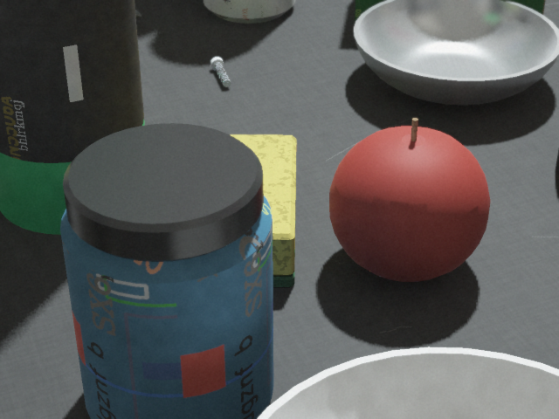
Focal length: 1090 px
- Quick one: depth of the jar at (170, 274)?
- In this image, the depth of the jar at (170, 274) is roughly 34.9 centimetres.
- Which is nearer in depth, the bowl at (457, 48) or the surface at (141, 299)?
- Of the bowl at (457, 48) and the surface at (141, 299), the one in front from the camera's view is the surface at (141, 299).
- the depth at the bolt at (220, 71)?
- The distance from the camera to the bolt at (220, 71) is 64.5 centimetres.
- What is the direct line distance between the bolt at (220, 71) and the surface at (141, 299)?
- The vector from the bolt at (220, 71) to the surface at (141, 299) has a length of 31.2 centimetres.
- Quick one: depth of the surface at (15, 161)?
- From the viewpoint of this photo, the surface at (15, 161) is 50.0 centimetres away.
